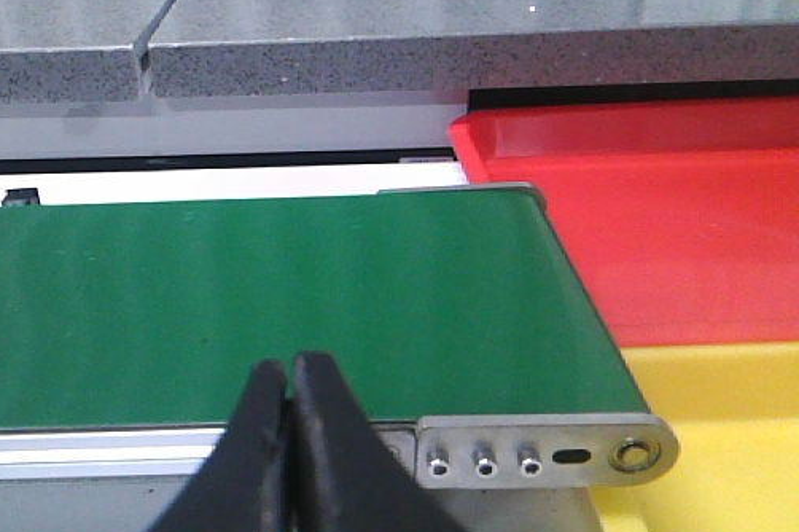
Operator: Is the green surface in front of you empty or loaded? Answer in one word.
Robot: Empty
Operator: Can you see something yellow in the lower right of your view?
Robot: Yes, there is something yellow in the lower right.
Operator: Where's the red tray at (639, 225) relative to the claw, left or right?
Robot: right
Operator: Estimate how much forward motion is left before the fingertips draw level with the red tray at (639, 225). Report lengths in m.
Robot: ~0.343 m
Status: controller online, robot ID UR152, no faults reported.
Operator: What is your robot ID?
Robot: My robot ID is UR152.
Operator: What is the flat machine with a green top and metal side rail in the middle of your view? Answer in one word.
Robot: Conveyor
